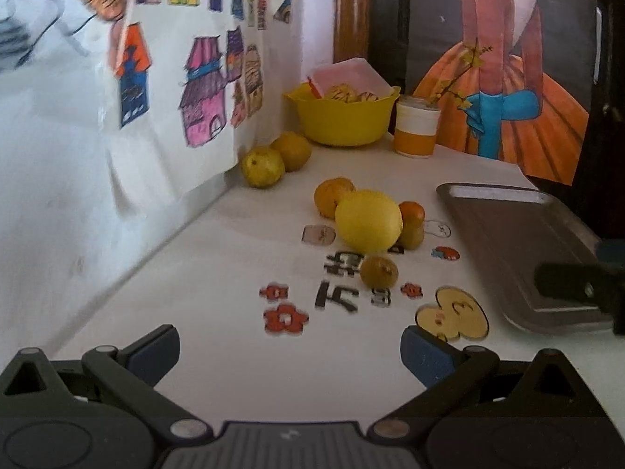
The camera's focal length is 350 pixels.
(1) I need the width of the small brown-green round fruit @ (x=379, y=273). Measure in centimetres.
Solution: 3.0
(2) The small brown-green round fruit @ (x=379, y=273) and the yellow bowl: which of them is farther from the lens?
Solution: yellow bowl
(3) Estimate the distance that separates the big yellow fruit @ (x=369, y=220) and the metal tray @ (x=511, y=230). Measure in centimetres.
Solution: 21.1
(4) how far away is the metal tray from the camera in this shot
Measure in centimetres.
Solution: 35.4
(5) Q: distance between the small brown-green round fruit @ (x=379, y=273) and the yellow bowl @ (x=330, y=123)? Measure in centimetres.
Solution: 38.2
